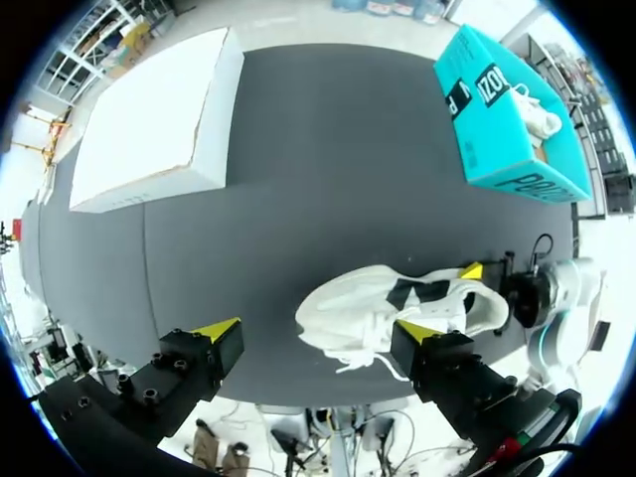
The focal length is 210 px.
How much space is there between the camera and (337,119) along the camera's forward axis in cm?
28.4

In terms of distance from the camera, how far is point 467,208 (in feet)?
0.96

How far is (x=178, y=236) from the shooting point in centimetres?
28.8

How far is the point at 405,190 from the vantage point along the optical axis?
0.29 m

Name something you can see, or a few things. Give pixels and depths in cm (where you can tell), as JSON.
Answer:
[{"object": "teal shoebox", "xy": [497, 148]}, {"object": "shoe", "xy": [398, 304], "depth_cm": 22.3}]

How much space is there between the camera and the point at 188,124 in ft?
0.61

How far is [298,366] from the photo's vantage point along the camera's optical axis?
0.981ft

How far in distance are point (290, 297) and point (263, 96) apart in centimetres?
32.8

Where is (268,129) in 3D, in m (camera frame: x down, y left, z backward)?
(-0.176, 0.077, -0.284)

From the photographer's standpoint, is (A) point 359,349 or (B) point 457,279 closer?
(A) point 359,349

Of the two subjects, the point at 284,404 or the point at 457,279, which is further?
the point at 284,404

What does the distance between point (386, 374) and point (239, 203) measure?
0.37 metres

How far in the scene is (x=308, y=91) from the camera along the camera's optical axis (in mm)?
282

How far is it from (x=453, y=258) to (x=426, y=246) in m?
0.06

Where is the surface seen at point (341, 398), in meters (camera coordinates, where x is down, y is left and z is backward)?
(0.280, -0.041, -0.302)

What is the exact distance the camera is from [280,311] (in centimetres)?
29.5

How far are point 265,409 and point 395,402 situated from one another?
2.139 feet

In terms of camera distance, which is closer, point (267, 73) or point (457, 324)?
point (457, 324)
